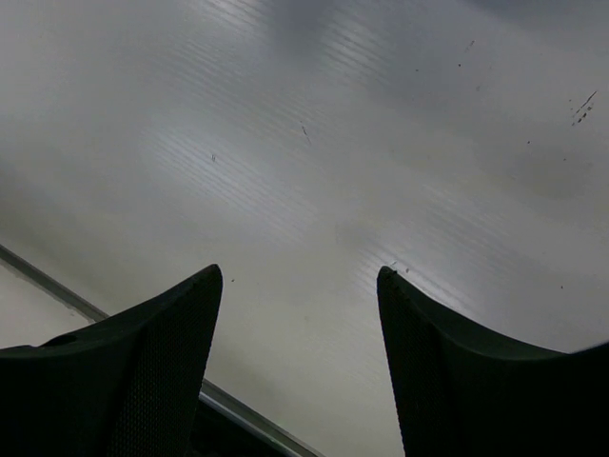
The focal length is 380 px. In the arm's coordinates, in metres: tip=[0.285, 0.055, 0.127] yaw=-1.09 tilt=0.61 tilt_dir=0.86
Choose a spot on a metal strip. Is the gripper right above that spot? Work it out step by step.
Metal strip: pixel (212, 395)
Going straight down, the gripper lands at: (348, 204)
Offset right in the picture ≈ -0.123 m
Offset up in the picture ≈ -0.193 m
Picture right, in the arm's axes = (cos(yaw), sin(yaw)) = (cos(-1.09), sin(-1.09)) = (0.462, -0.887)
Picture up, in the arm's axes = (-sin(yaw), cos(yaw)) = (0.887, 0.462)
Move = offset right × picture right + offset up × picture up = -0.123 × (0.462, -0.887) + (-0.193) × (0.887, 0.462) = (-0.228, 0.020) m
Goal = tip + move = (0.285, 0.055) + (-0.228, 0.020) = (0.057, 0.075) m
Length of the move = √((-0.228)² + 0.020²) = 0.229 m
Lined up (within 0.02 m)? 0.229 ≥ 0.02, so no
